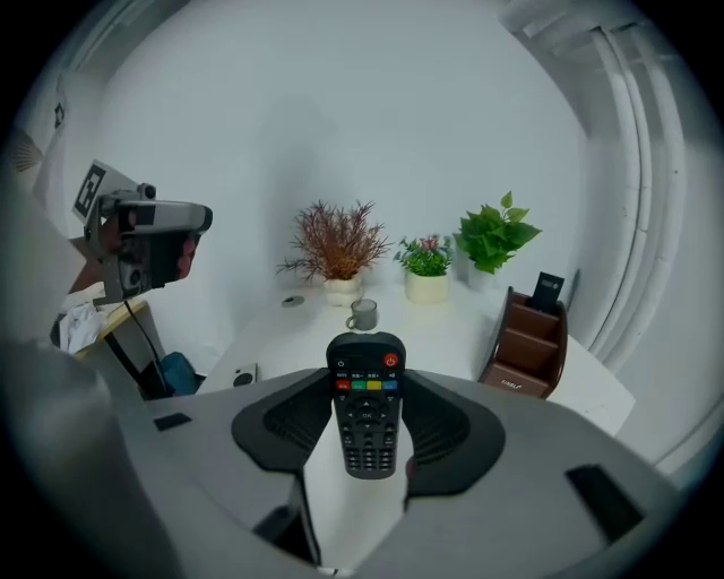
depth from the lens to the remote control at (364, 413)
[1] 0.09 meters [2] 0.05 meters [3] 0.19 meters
1
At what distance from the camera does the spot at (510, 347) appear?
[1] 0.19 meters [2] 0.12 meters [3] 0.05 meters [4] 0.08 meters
1
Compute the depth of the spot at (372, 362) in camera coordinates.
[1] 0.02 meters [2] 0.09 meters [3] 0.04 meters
2
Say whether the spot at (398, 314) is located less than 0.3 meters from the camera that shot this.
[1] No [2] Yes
1
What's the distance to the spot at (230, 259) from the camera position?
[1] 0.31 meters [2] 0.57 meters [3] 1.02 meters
2
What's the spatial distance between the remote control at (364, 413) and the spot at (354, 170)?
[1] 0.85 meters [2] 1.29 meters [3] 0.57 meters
3
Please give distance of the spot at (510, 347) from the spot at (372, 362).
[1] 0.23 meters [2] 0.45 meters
1
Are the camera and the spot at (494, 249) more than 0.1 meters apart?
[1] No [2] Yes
2
